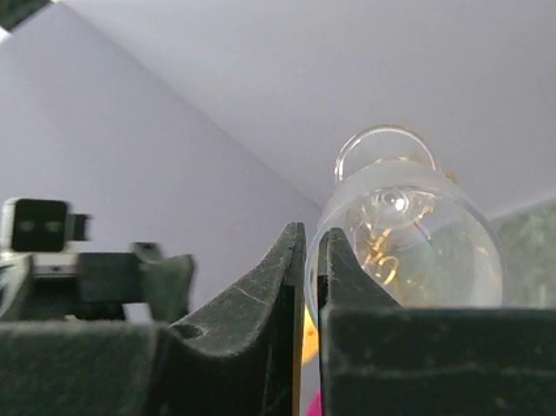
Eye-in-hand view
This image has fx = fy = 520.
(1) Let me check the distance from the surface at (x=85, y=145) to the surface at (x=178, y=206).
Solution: Approx. 19.9 centimetres.
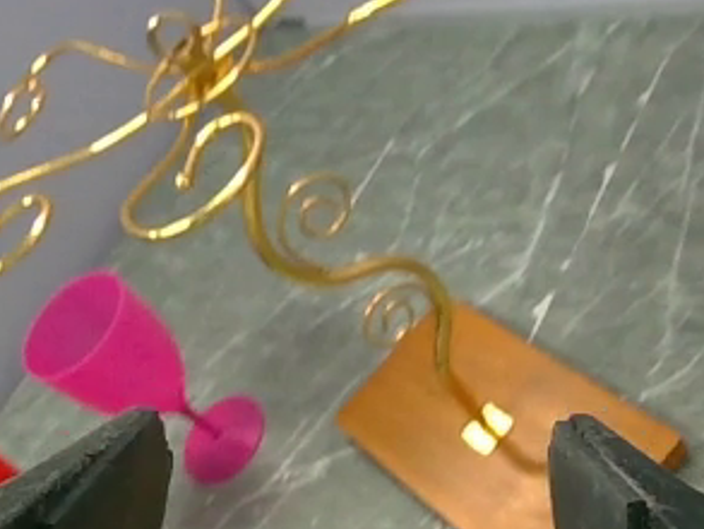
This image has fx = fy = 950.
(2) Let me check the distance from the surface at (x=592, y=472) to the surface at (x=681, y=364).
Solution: Approx. 47.7 centimetres.
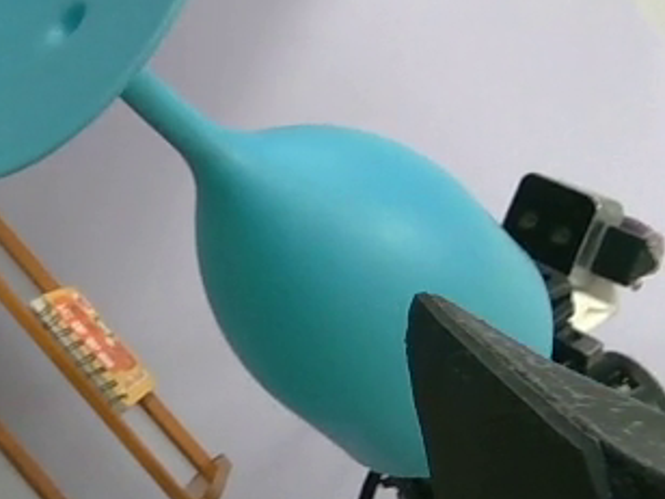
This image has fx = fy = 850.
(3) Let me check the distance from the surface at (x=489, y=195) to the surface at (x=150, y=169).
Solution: Approx. 35.5 centimetres.
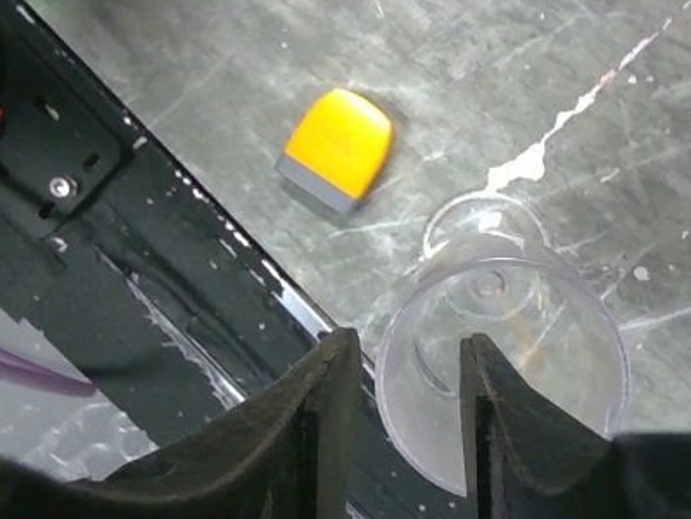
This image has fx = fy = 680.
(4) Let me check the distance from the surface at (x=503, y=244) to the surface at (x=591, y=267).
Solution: Approx. 4.6 centimetres.
